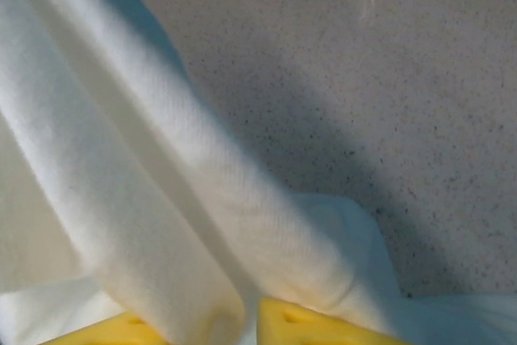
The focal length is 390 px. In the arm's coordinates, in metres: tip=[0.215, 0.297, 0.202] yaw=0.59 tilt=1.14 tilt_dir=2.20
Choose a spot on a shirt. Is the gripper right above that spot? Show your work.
Shirt: pixel (93, 181)
Spot straight below the gripper: (218, 317)
Gap right in the image: about -0.017 m
Gap up in the image: about 0.009 m
Image right, in the arm's axes = (cos(yaw), sin(yaw)) = (cos(0.59), sin(0.59)) = (0.831, 0.556)
Image up, in the arm's axes = (-sin(yaw), cos(yaw)) = (-0.556, 0.831)
Move = gap right * image right + gap up * image up = -0.017 * (0.831, 0.556) + 0.009 * (-0.556, 0.831) = (-0.019, -0.002) m
Target = tip + move = (0.215, 0.297) + (-0.019, -0.002) = (0.196, 0.295) m
Length of the move = sqrt((-0.019)^2 + (-0.002)^2) = 0.019 m
Lined up (within 0.02 m)? 0.019 < 0.02, so yes
